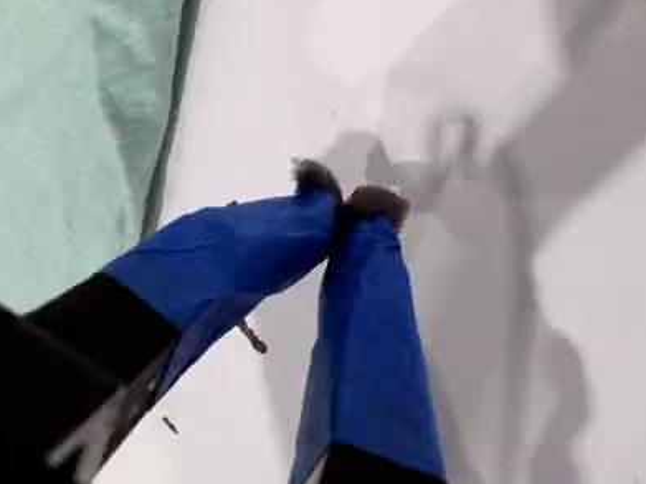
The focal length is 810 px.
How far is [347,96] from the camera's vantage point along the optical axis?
17.9 centimetres

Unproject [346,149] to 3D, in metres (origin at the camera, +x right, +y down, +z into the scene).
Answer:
(0.005, -0.021, 0.182)

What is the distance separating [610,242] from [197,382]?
125 mm

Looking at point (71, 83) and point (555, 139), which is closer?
point (555, 139)

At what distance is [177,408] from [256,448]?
0.03 meters

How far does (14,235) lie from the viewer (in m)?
0.26

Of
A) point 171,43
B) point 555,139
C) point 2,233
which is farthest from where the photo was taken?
point 2,233

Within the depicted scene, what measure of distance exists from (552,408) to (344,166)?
0.228 feet

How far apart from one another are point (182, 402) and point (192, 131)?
79 mm

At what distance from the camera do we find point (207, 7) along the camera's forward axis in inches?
7.79

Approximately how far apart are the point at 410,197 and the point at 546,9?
4.7 centimetres

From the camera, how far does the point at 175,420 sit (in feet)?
0.78

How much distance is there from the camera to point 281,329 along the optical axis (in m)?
0.20

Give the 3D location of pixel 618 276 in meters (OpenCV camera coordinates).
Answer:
(0.056, 0.007, 0.153)

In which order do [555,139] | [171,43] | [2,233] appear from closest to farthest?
[555,139]
[171,43]
[2,233]

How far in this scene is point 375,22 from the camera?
171 mm

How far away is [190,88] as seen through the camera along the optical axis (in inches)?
8.18

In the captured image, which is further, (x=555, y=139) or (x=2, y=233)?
(x=2, y=233)

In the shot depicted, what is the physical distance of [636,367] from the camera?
0.15m

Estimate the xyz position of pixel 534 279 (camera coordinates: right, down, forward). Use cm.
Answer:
(4.3, 0.8, 16.3)

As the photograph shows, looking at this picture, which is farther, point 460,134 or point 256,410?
point 256,410

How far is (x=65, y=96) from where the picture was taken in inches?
9.05

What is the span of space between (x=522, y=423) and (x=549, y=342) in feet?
0.07
